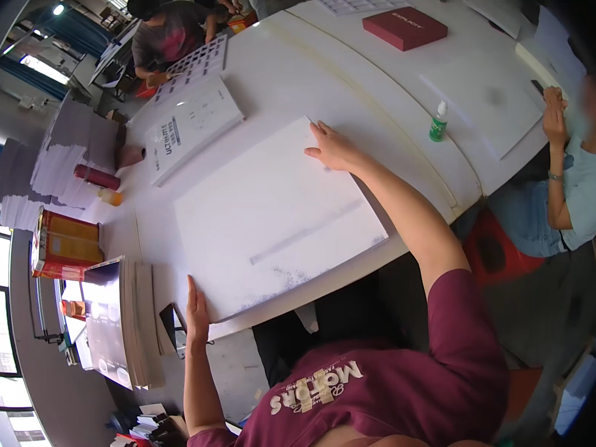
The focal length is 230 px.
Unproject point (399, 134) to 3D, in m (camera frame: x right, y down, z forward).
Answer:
(0.271, -0.232, 0.528)

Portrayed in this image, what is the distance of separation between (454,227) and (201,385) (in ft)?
3.71

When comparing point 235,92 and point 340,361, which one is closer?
point 340,361

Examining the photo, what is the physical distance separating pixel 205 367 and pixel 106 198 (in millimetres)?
847

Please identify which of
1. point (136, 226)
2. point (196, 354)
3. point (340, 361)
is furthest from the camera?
point (136, 226)

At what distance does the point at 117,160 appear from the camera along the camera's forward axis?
88.2cm

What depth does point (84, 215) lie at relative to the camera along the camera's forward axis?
36.26 inches

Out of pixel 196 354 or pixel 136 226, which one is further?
pixel 136 226

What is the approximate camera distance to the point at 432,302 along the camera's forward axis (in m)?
0.25

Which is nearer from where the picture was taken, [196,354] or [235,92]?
[196,354]

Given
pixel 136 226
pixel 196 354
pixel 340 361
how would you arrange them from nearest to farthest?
pixel 340 361 → pixel 196 354 → pixel 136 226

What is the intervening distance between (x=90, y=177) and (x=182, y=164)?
498mm

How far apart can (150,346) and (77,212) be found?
1060mm

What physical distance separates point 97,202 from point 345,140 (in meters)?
1.28

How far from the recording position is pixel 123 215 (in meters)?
0.77

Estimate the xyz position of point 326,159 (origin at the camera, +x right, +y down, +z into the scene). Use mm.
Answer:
(57, -123, 433)

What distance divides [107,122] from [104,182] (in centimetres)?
43.1

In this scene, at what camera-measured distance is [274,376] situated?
49.9 cm

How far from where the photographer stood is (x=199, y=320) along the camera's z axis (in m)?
0.43

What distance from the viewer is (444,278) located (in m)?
0.25

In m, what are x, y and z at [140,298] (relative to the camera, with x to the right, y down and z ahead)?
(-0.497, 0.238, 0.578)

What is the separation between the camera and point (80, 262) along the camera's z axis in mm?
619

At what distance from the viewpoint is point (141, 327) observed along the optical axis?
1.779 ft
